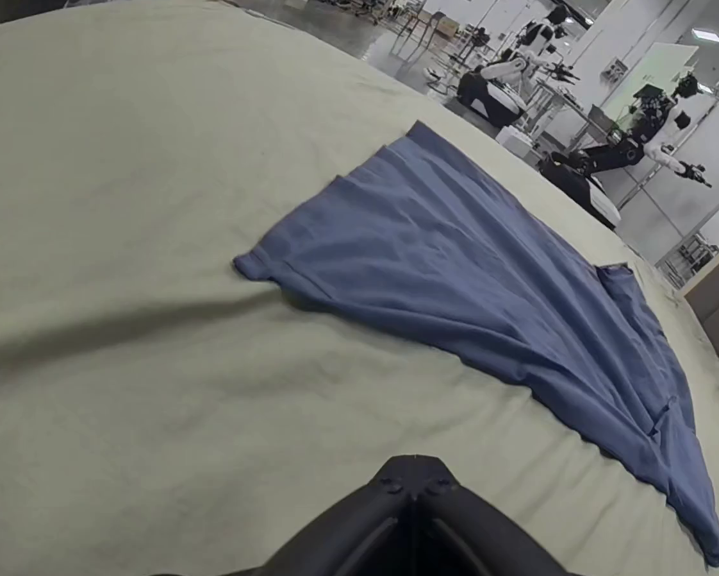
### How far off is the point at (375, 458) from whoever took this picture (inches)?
The point at (375, 458) sits about 7 inches away.

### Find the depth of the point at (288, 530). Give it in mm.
Approximately 144 millimetres.

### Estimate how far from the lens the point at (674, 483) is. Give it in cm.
Looks like 25 centimetres.

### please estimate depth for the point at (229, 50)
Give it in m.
0.52 metres, roughly.

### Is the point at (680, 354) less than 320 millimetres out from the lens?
no

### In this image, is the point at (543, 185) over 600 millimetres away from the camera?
yes

